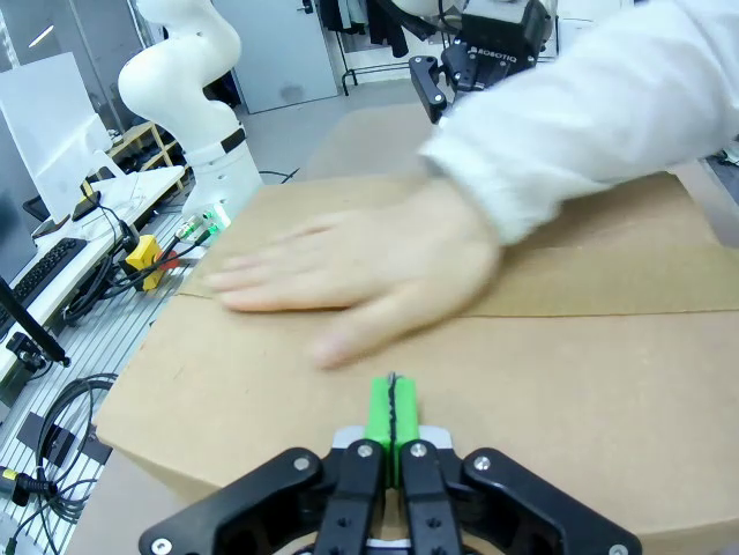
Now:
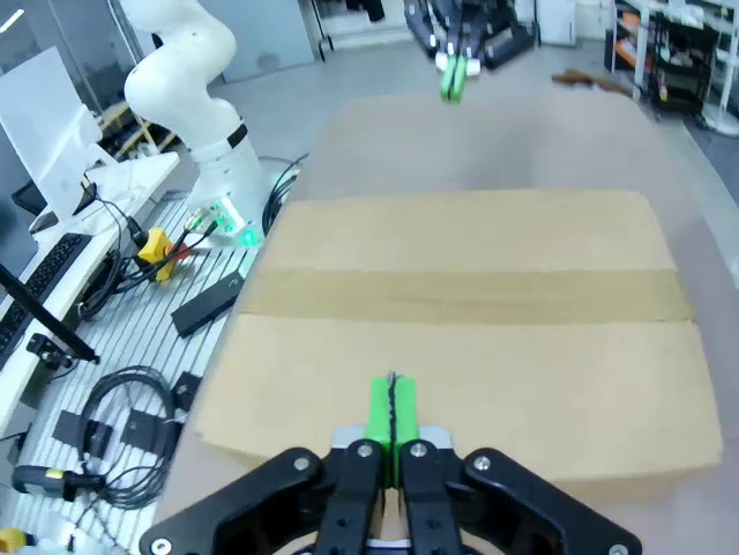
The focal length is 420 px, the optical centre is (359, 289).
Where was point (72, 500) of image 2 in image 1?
[24, 504]
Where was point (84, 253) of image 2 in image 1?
[78, 258]
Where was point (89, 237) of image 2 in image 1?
[84, 242]
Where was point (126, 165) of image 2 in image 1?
[132, 176]
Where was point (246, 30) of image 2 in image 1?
[272, 62]
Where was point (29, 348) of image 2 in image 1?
[8, 346]
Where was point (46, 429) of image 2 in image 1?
[14, 430]
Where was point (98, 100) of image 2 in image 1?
[121, 121]
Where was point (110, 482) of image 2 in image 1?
[62, 491]
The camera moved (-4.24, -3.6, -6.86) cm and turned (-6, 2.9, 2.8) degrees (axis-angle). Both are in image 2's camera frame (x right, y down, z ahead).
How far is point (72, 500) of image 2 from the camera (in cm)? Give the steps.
Same point in image 1: (24, 504)
Lens distortion: too large to triangulate
Depth: about 47.4 cm
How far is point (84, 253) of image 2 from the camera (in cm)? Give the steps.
Same point in image 1: (78, 258)
Lens distortion: too large to triangulate
Depth: about 78.1 cm
